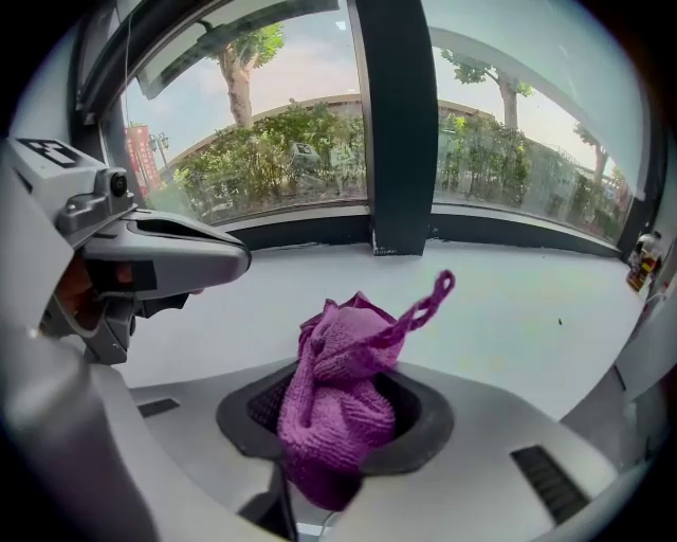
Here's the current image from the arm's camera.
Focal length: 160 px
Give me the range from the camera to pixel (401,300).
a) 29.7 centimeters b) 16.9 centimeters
b

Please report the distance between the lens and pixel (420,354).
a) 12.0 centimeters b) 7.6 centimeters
a

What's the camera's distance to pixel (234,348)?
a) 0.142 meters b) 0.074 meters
a

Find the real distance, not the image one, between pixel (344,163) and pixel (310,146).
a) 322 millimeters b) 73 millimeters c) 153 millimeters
b

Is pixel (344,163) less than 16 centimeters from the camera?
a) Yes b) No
b

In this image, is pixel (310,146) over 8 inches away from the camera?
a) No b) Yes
b

